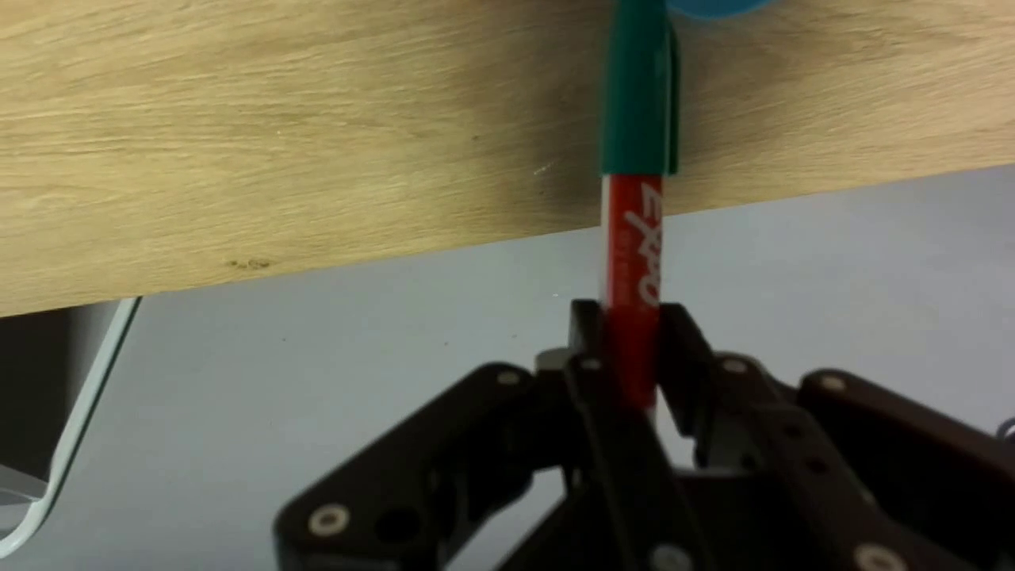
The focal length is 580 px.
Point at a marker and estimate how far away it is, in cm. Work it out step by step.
Position in the image: (643, 66)
Opposite edges: (602, 203), (662, 205)
Apparent span = sqrt((662 - 602)^2 + (205 - 203)^2) = 60 px
Physical span ≈ 1.6 cm
Distance = focal length * physical span / apparent span = 580 * 1.6 / 60 = 15.5 cm
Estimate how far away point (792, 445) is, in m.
0.09
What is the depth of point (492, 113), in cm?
28.2
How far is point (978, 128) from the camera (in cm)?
30.5
